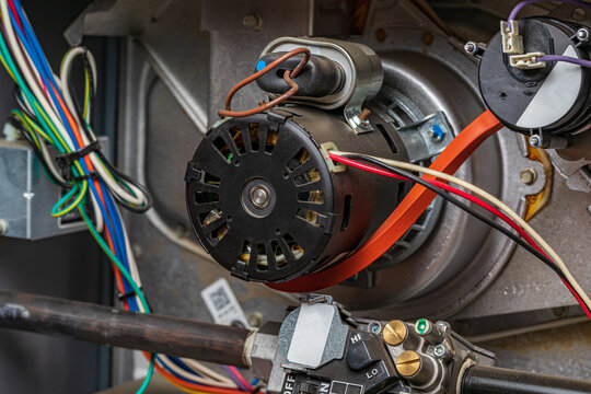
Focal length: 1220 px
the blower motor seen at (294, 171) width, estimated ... 9 centimetres
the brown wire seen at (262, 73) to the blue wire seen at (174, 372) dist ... 25 centimetres
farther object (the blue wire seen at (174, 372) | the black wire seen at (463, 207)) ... the blue wire
